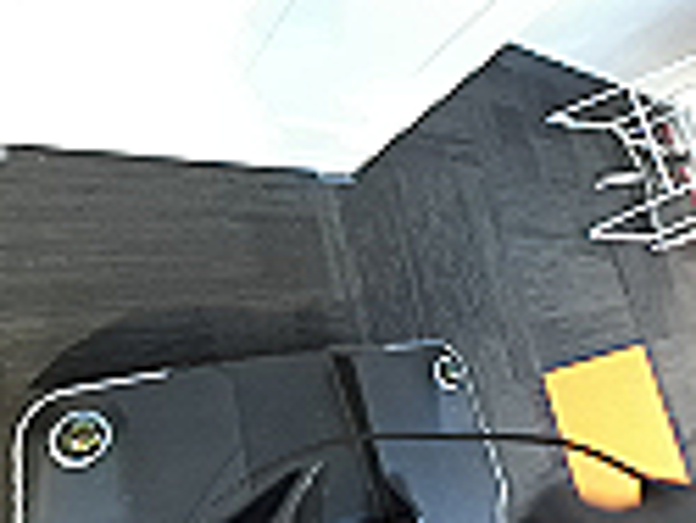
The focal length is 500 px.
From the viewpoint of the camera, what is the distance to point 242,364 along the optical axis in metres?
0.719

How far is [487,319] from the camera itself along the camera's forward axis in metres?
1.345

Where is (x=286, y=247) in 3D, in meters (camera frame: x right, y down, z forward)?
(-0.129, -0.029, 1.085)

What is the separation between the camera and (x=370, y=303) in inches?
45.47

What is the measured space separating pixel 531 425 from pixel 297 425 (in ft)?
2.696

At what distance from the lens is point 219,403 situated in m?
0.631

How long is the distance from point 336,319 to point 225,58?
56.0 cm

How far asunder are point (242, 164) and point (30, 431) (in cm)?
69.9

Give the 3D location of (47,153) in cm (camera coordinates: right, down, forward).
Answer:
(-50.6, -18.3, 88.7)

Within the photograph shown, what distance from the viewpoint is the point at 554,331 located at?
4.872 ft

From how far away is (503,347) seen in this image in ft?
4.407

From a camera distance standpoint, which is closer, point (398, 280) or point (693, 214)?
point (398, 280)

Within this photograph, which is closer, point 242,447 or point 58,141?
point 242,447

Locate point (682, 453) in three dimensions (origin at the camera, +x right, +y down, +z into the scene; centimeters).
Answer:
(114.5, 65.9, 161.5)

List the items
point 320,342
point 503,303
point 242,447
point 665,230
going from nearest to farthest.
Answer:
1. point 242,447
2. point 320,342
3. point 503,303
4. point 665,230

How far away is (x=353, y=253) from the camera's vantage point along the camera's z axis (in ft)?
3.870

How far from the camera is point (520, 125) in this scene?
1.796 metres

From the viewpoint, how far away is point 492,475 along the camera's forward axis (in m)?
0.802

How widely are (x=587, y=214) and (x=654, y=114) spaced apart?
965mm

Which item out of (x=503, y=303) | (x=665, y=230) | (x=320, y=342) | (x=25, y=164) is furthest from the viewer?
(x=665, y=230)

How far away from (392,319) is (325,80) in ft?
1.826

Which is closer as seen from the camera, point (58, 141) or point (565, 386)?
point (58, 141)

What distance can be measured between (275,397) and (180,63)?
513 millimetres
